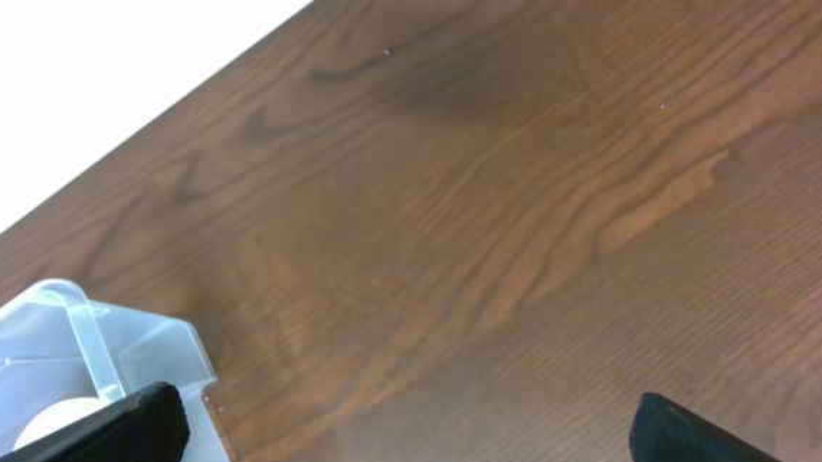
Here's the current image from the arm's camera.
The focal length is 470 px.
Only counting the approach direction, the container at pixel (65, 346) is forward of the fingertip plane by 229 millimeters.
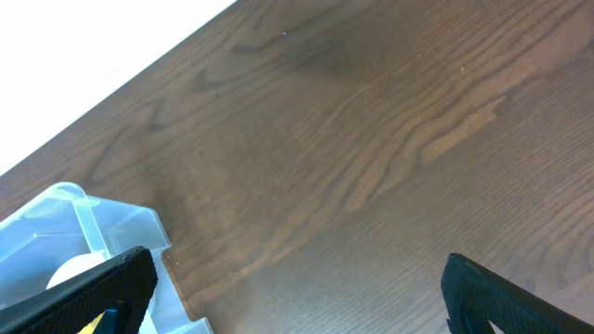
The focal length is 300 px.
Only counting the approach direction, the container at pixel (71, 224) is forward of the fingertip plane by 223 millimeters.
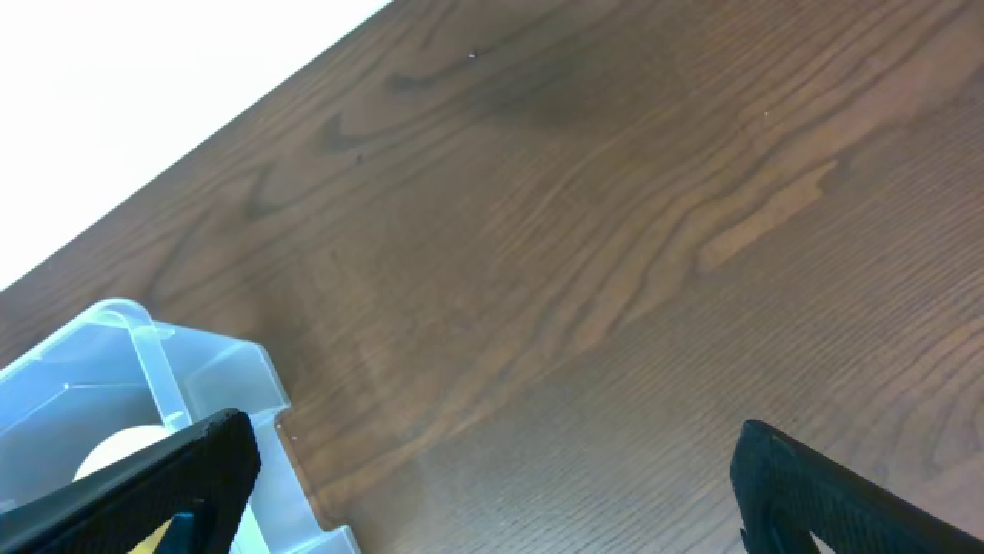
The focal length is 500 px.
Only counting the approach direction, the container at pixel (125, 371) is forward of the fingertip plane by 230 millimeters.
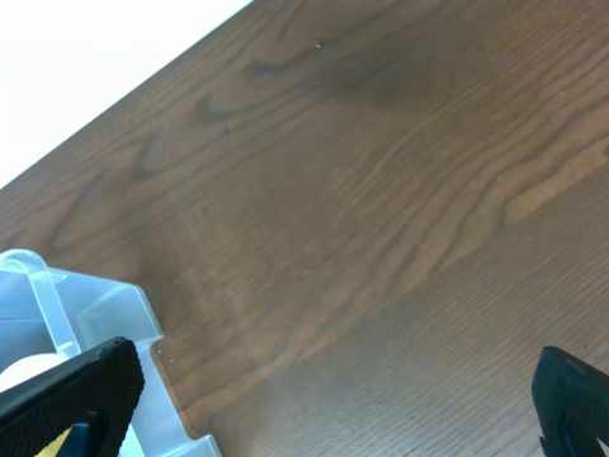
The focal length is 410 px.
Only counting the approach direction, the container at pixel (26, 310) is forward of the fingertip plane by 228 millimeters.
